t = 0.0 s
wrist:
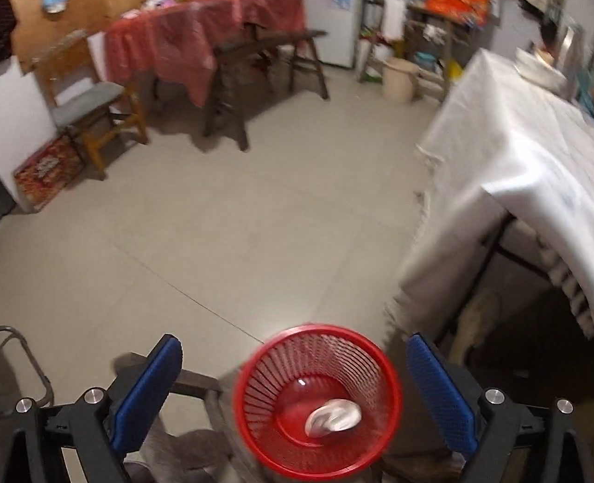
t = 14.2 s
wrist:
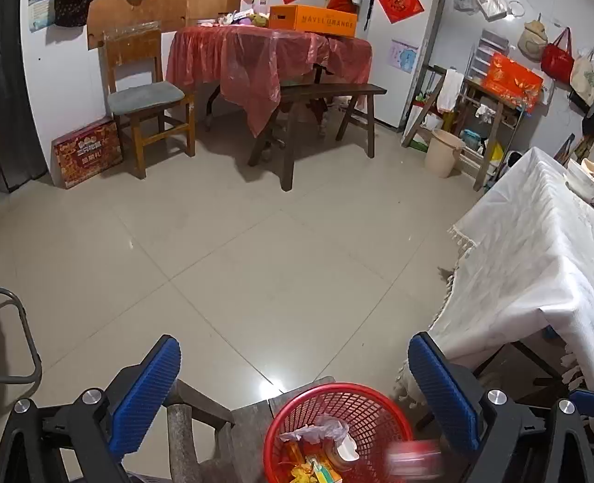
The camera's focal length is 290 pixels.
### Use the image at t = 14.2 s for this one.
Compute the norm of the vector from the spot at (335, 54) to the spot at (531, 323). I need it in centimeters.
132.5 cm

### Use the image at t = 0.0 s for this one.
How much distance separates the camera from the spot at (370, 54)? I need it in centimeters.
159.7 cm

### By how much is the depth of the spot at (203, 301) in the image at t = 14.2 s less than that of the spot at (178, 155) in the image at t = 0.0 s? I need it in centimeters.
39.1 cm

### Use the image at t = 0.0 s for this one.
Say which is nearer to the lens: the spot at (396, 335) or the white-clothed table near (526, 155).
The white-clothed table near (526, 155)

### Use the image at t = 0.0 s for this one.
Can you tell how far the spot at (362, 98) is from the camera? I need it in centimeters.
157.7 cm

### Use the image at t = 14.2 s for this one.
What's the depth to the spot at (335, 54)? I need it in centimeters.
110.9 cm

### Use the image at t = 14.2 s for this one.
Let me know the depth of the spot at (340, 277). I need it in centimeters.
95.1 cm

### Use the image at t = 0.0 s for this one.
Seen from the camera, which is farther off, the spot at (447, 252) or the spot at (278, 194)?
The spot at (278, 194)

